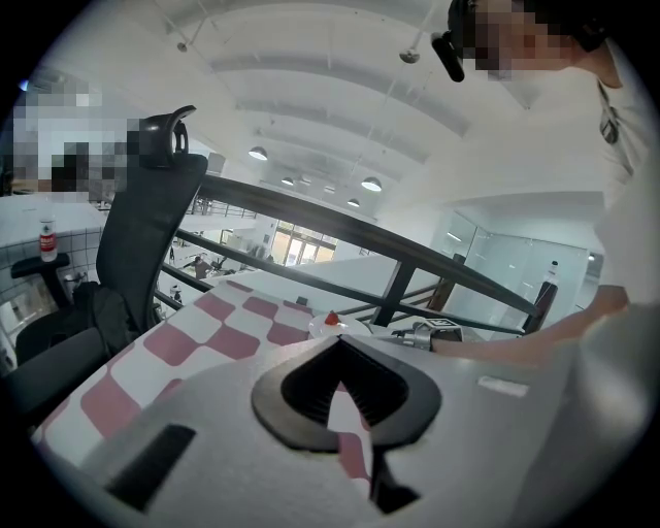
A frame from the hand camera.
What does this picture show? A fisheye view of a bright indoor space with a high white ceiling, showing a table with a checkered cloth beside a dark railing, a black office chair on the left and a person leaning in on the right.
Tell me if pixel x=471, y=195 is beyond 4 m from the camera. Nope
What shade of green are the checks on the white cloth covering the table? They're dusty pink, not green.
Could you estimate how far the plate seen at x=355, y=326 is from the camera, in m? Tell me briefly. It's 0.43 m away.
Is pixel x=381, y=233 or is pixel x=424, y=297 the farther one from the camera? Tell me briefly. Pixel x=424, y=297, by depth.
